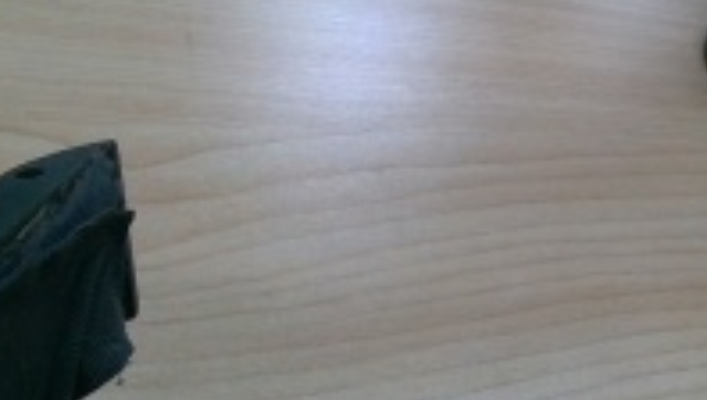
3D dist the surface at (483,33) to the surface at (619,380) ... 13 cm
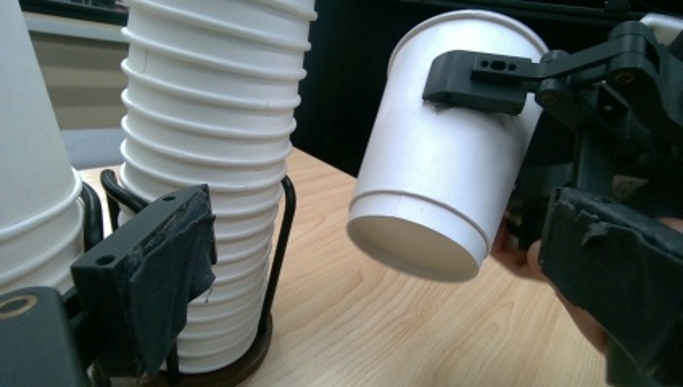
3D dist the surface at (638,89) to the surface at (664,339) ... 8 cm
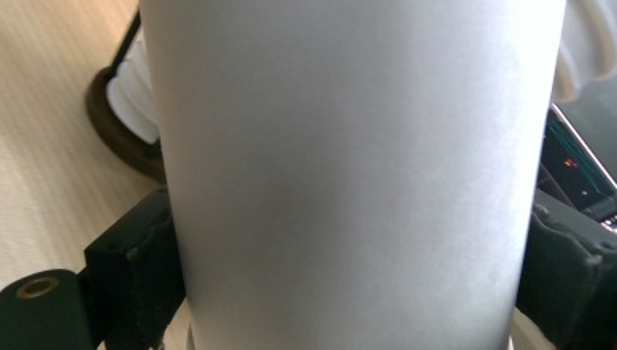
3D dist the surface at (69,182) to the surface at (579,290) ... 22 cm
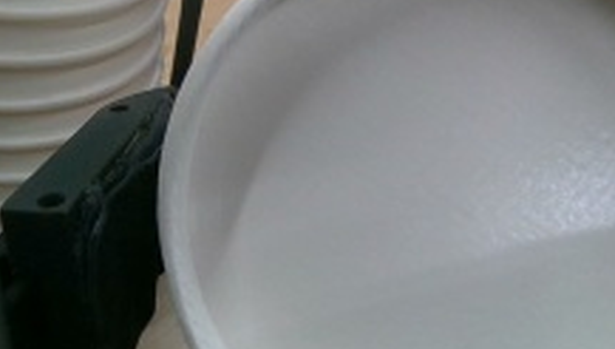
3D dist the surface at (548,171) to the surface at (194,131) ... 4 cm
